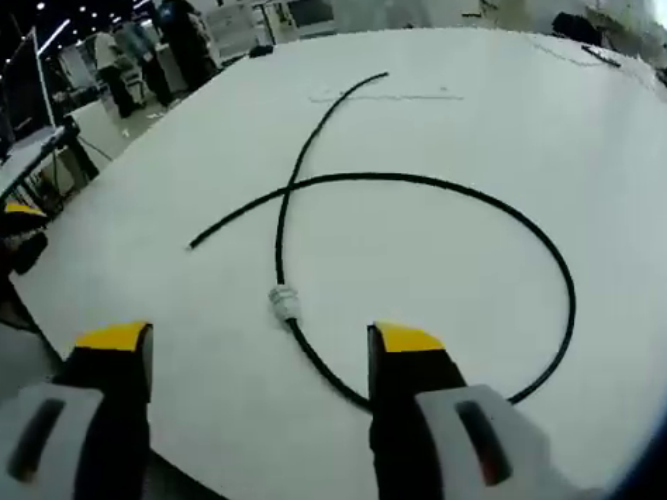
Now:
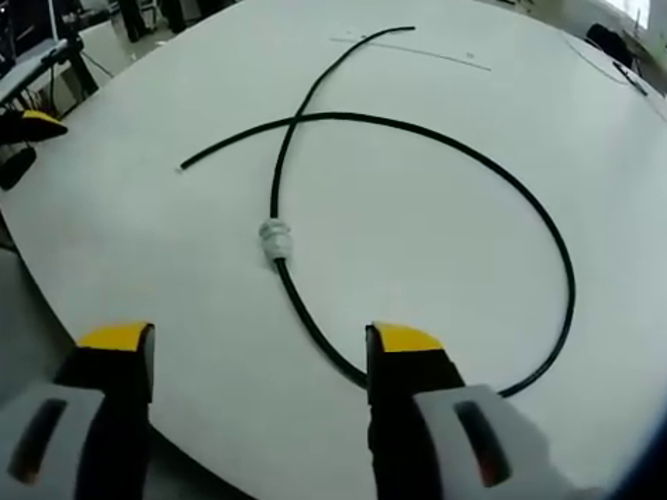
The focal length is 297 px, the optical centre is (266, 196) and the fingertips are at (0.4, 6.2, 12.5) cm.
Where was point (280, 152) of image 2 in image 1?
[279, 221]
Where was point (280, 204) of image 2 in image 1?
[285, 270]
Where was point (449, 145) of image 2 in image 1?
[441, 187]
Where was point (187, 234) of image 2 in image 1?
[200, 305]
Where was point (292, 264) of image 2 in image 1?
[303, 322]
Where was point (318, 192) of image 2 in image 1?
[320, 254]
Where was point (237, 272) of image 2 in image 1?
[250, 336]
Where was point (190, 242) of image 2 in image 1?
[204, 313]
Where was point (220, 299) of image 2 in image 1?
[237, 360]
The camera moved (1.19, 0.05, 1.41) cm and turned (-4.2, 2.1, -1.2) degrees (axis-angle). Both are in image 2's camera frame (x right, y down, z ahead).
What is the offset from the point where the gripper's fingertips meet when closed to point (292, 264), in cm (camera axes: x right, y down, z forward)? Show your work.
Match in image 1: (303, 322)
Lens distortion: too large to triangulate
Estimated depth ≈ 21.3 cm
Right of the camera = (x - centre x) * depth / focal length = (292 - 266) * 21.3 / 297 = 1.9 cm
Down from the camera = (y - centre y) * depth / focal length = (264 - 196) * 21.3 / 297 = 4.9 cm
Offset = (right, down, depth) - fingertips = (1.9, 4.9, 21.3) - (0.4, 6.2, 12.5) = (1.5, -1.3, 8.8) cm
Between the fingers? no
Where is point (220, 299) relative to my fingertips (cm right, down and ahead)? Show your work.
Match in image 1: (237, 360)
Lens distortion: too large to triangulate
Estimated depth ≈ 20.6 cm
Right of the camera ≈ -3.4 cm
Down from the camera ≈ 7.5 cm
Offset = (right, down, depth) - fingertips = (-3.4, 7.5, 20.6) - (0.4, 6.2, 12.5) = (-3.8, 1.3, 8.1) cm
Between the fingers? no
